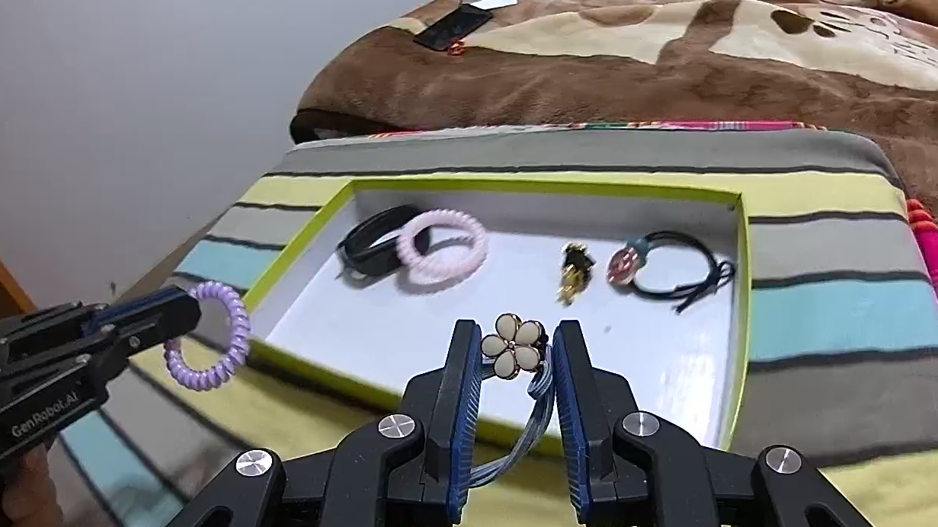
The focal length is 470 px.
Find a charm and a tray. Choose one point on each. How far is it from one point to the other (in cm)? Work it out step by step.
Charm: pixel (577, 265), depth ~ 24.9 cm
Tray: pixel (353, 337), depth ~ 26.0 cm
Difference across the image ~ 13.7 cm
Depth difference = 26.0 - 24.9 = 1.1 cm
Straight-line distance = sqrt(difference across the image**2 + depth difference**2) = sqrt(13.7**2 + 1.1**2) = 13.7 cm
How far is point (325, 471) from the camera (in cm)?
6.6
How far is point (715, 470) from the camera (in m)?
0.066
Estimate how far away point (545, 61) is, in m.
0.691
